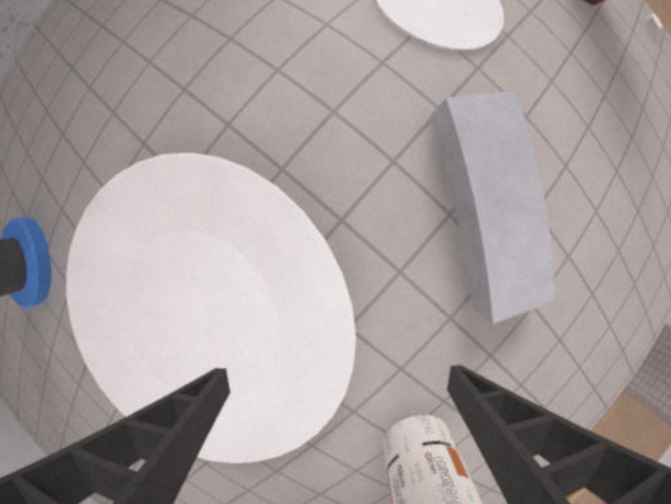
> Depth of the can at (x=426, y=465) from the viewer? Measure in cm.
14.4 cm from the camera.
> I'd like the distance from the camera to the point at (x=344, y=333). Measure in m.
Estimated at 0.168 m.
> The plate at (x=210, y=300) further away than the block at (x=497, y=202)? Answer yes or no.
Yes.
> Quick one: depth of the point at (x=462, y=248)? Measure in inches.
About 7.2 in.
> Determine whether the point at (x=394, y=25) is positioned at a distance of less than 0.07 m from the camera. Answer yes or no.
No.
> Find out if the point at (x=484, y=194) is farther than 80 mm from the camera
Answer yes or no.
Yes.
